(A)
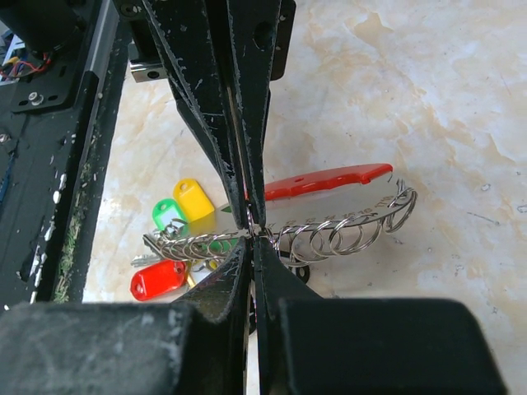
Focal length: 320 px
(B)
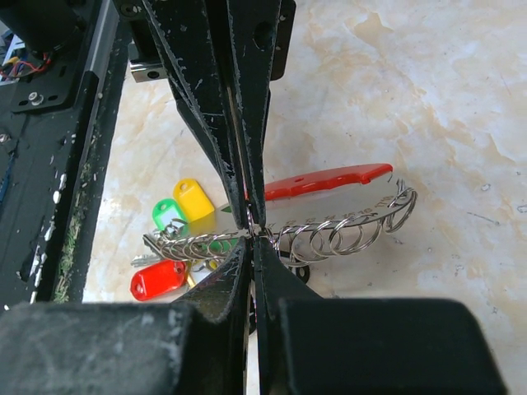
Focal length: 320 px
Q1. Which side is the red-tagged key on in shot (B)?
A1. left

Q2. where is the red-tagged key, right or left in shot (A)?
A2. left

